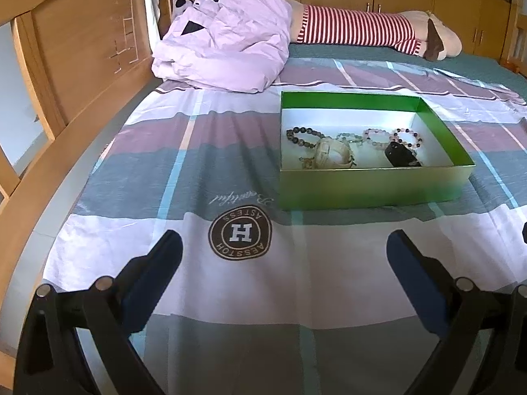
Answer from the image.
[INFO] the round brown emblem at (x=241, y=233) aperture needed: 3.1 inches
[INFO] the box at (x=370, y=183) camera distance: 11.3 inches
